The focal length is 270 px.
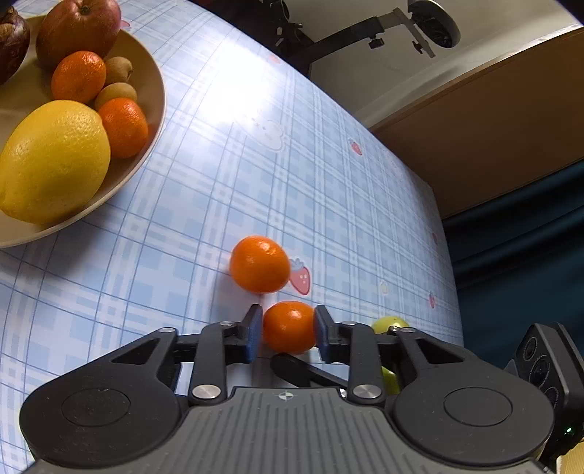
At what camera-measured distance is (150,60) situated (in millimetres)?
137

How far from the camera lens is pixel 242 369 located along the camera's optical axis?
0.502 ft

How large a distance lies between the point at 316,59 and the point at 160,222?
88.7cm

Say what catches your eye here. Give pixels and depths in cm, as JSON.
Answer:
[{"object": "blue plaid counter", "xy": [226, 175], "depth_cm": 19.2}]

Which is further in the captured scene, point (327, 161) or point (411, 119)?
point (411, 119)

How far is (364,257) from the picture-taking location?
0.28m

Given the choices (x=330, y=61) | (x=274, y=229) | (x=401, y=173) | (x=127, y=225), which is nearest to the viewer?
(x=127, y=225)

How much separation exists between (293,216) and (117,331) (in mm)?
161

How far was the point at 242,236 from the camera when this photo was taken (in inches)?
7.31

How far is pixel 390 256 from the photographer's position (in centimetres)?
32.6

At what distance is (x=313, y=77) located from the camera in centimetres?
105.2

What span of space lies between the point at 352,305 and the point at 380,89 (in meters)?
1.09

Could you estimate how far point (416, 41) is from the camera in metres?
0.60

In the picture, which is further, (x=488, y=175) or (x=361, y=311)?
(x=488, y=175)

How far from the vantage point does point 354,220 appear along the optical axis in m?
0.29

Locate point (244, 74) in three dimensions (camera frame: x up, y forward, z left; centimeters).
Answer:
(18.6, 24.9, 4.9)

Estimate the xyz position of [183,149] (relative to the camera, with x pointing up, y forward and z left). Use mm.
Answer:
(68, 172, 74)

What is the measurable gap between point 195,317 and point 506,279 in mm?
673
